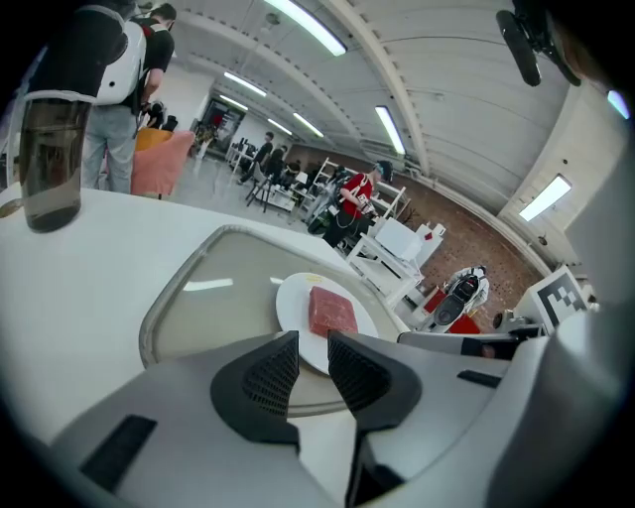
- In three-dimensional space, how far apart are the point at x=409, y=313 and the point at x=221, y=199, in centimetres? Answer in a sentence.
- Taking depth into account, the point at x=409, y=313 and the point at x=221, y=199 are 393.7 centimetres apart.
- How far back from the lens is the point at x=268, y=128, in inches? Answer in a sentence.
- Seen from the camera, the point at x=268, y=128 lies at a depth of 155.0 inches.
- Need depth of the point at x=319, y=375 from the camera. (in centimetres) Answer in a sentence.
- Seen from the camera, the point at x=319, y=375 lies at a depth of 12.1 centimetres.
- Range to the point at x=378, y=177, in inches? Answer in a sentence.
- From the lens, the point at x=378, y=177 is about 55.2 inches away.
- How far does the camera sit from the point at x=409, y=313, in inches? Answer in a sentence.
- The point at x=409, y=313 is at a depth of 99.2 inches.
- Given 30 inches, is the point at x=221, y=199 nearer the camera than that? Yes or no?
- No.
